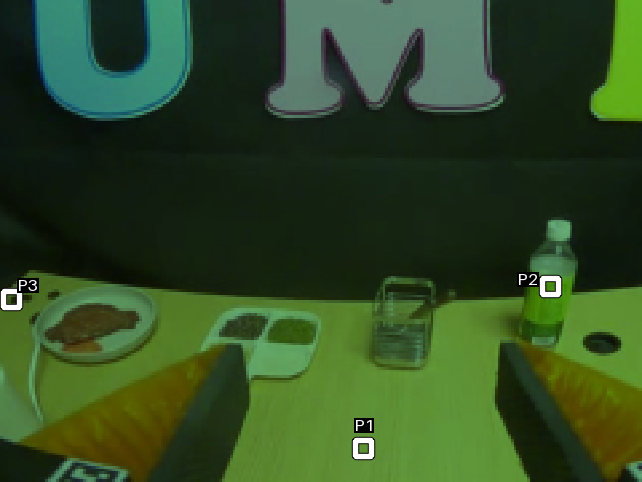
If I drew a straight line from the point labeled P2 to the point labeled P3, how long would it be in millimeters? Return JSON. {"result_mm": 865}
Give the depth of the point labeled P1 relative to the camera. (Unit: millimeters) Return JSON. {"result_mm": 533}
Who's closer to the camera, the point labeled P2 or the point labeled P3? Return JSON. {"result": "point labeled P2"}
